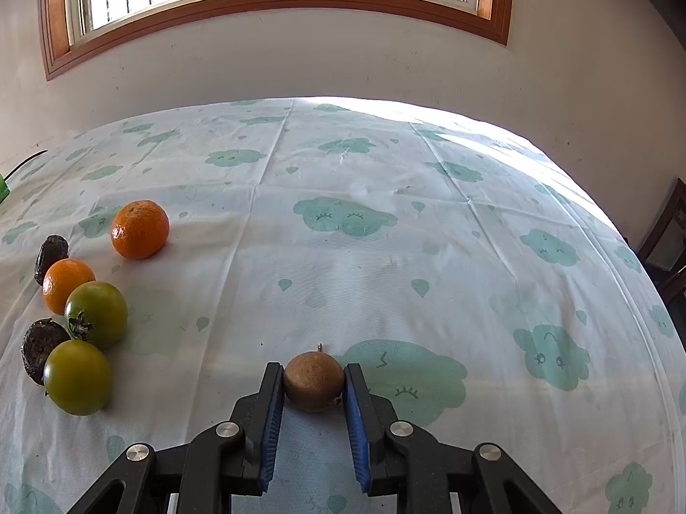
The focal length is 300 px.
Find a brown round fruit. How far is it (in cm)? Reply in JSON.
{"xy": [314, 373], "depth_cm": 10.6}
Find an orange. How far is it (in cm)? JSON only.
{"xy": [139, 227], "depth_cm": 15.9}
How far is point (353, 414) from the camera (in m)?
0.088
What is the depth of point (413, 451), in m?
0.066
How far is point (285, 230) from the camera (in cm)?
19.2
